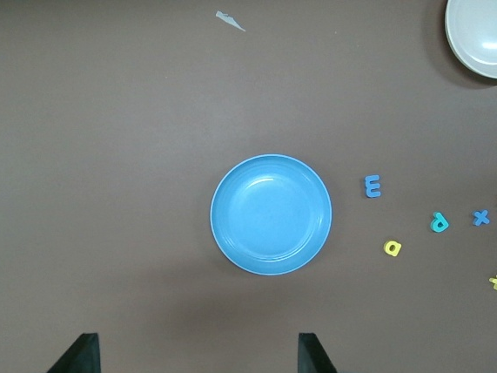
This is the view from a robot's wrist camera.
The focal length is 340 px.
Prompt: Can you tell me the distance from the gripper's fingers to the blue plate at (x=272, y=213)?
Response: 16.4 in

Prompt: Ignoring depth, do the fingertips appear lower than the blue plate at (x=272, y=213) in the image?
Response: yes

